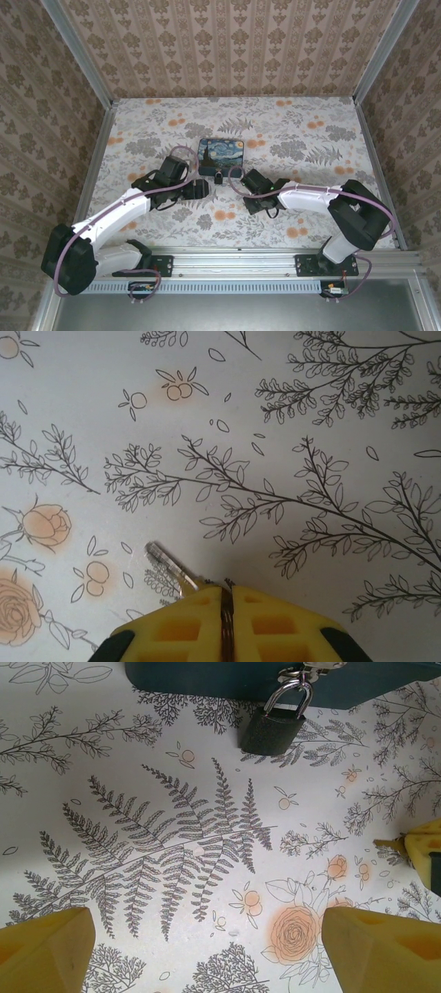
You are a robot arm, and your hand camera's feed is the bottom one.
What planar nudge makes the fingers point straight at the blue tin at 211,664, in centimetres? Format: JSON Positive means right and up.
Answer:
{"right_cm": -0.3, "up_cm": 7.3}
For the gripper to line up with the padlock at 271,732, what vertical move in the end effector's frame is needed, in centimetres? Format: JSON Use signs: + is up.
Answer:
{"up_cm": 3.6}
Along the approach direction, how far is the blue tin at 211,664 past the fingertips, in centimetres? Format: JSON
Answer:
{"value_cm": 8.8}
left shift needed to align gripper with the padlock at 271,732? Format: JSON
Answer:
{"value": false}
